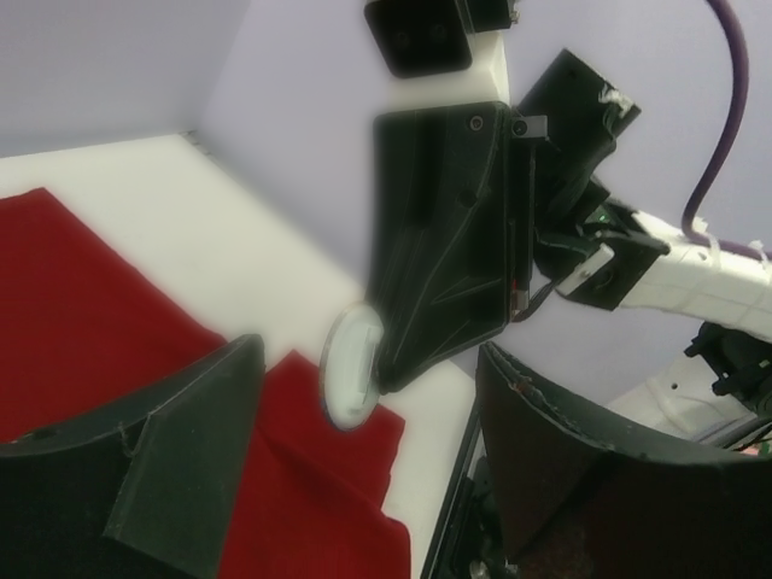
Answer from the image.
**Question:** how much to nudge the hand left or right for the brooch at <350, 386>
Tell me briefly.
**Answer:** 0.6 centimeters to the left or so.

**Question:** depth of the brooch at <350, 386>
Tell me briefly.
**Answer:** 15.5 centimeters.

